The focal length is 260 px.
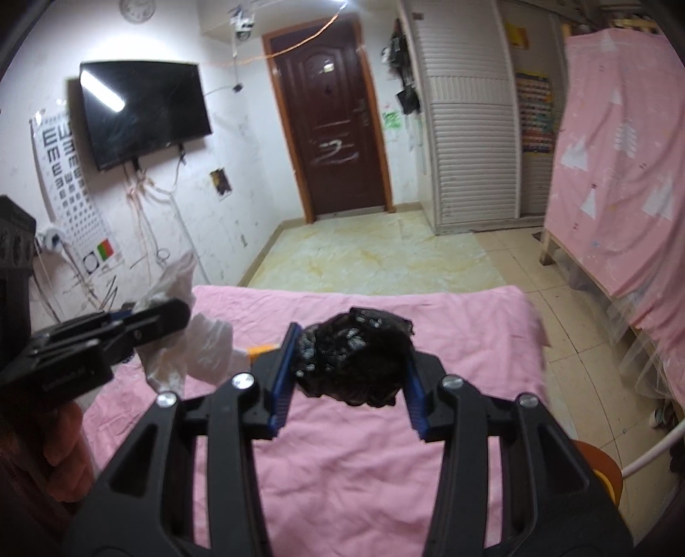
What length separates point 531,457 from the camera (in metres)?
0.040

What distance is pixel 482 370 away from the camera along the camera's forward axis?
0.219 m

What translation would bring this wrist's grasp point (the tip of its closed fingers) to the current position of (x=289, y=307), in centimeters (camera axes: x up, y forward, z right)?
(-1.7, 24.1, -8.4)

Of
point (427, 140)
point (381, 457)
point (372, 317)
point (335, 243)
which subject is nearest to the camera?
point (372, 317)

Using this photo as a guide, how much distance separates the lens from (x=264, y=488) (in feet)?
0.522

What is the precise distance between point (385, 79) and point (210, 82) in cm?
145.2

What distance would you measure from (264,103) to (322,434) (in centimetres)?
260.8

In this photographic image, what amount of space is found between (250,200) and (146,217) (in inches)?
46.26

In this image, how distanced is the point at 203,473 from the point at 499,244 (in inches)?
80.69

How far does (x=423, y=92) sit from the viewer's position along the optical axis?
1426mm

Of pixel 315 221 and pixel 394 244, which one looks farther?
pixel 315 221

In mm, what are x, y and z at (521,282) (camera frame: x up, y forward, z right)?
(-80, 1351, 1061)

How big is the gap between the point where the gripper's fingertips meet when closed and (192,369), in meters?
0.096

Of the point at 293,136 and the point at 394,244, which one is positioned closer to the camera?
the point at 394,244

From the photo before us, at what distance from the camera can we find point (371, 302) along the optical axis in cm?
34.8

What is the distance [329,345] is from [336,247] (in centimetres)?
206.8

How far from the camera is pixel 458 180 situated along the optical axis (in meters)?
1.746

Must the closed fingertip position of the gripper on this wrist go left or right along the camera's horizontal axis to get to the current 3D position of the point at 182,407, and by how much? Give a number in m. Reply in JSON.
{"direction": "left", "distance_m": 0.054}

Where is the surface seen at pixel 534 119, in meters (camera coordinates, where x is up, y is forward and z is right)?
(1.167, 1.410, 1.458)

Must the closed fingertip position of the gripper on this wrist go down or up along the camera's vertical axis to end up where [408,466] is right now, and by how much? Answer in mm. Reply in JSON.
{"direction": "down", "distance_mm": 119}

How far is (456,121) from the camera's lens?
1509 mm

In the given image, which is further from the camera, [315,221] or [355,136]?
[315,221]

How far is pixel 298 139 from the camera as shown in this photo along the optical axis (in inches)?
89.04

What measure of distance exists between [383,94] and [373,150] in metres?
0.558

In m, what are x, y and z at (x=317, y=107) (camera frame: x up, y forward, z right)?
(1.497, 2.093, -0.277)

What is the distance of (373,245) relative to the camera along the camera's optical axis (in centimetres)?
205.2

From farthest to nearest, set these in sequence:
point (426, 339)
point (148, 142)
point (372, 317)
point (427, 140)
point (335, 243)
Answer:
1. point (335, 243)
2. point (427, 140)
3. point (148, 142)
4. point (426, 339)
5. point (372, 317)
